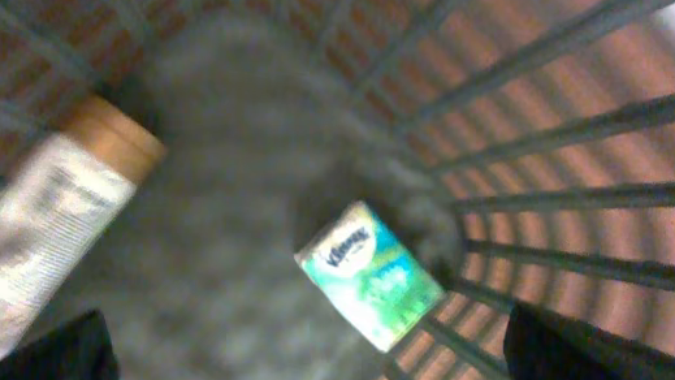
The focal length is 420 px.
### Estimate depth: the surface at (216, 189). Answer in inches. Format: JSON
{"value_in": 10.2}

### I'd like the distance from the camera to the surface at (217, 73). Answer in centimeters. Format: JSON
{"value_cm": 26.1}

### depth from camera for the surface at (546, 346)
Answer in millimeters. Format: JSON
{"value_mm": 83}

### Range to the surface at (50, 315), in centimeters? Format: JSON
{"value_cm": 23.5}

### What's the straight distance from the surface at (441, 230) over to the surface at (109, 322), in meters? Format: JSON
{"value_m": 0.216}

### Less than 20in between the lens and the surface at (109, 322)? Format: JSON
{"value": true}

